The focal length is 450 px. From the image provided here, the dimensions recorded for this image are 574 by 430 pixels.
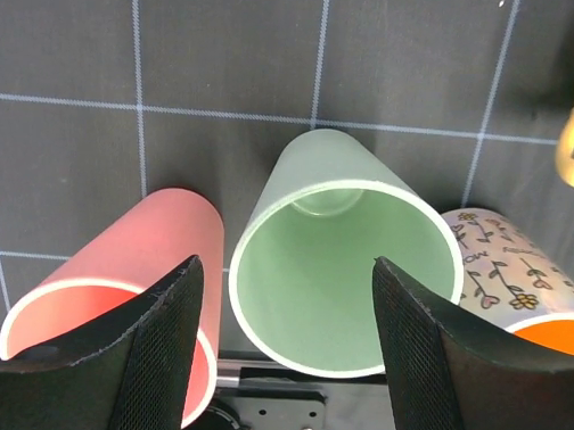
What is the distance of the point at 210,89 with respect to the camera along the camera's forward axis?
261 mm

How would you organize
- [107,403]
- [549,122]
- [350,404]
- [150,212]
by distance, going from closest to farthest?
1. [107,403]
2. [150,212]
3. [549,122]
4. [350,404]

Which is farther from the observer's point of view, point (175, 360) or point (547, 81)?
point (547, 81)

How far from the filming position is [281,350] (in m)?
0.182

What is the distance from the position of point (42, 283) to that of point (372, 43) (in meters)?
0.203

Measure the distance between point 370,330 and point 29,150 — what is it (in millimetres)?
231

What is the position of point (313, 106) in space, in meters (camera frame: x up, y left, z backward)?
(0.064, -0.016, -0.264)

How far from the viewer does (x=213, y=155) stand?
277 millimetres

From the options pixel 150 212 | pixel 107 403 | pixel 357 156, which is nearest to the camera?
pixel 107 403

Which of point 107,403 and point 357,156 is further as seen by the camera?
point 357,156

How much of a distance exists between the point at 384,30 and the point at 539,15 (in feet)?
0.282

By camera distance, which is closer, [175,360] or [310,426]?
[175,360]

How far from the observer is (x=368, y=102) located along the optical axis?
0.862 ft

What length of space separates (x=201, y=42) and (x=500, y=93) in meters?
0.176

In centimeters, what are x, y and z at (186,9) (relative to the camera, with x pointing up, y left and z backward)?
(11.2, 5.5, -24.3)

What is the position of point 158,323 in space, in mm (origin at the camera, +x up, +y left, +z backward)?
(-24, 28, -99)

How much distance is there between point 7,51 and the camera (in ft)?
0.832

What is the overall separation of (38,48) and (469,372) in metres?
0.277

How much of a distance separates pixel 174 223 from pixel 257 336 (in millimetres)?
85

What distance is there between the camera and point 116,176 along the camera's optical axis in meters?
0.284

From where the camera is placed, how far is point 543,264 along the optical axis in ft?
0.728

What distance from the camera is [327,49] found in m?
0.251

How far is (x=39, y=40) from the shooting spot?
0.251 m
